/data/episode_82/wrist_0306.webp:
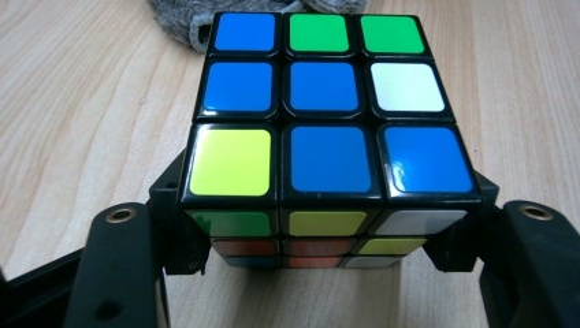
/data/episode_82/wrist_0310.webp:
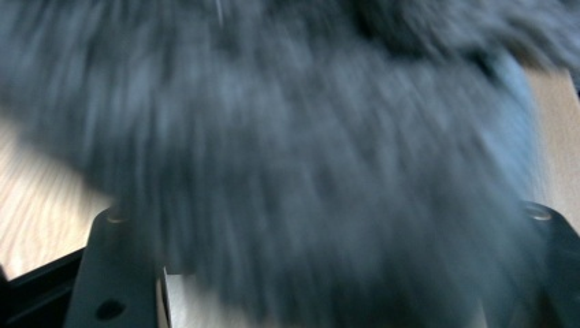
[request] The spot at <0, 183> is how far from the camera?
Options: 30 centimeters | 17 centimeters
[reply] 17 centimeters
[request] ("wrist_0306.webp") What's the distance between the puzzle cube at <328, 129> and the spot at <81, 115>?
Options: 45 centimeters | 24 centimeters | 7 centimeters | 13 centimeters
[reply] 13 centimeters
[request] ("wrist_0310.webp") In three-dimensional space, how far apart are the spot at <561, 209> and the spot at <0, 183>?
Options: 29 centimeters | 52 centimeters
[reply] 29 centimeters
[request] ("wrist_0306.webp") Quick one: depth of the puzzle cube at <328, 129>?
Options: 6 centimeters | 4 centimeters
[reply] 6 centimeters
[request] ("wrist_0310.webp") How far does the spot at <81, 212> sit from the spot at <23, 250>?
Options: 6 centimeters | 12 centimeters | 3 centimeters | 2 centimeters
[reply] 3 centimeters
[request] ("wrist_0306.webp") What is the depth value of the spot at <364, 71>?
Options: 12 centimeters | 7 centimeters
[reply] 7 centimeters
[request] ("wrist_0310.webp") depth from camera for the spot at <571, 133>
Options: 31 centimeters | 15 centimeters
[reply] 15 centimeters
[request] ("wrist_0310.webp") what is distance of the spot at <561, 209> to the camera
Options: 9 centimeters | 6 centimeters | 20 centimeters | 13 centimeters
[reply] 13 centimeters
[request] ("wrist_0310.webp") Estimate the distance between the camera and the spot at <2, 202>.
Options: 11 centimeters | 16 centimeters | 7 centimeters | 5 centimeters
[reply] 16 centimeters
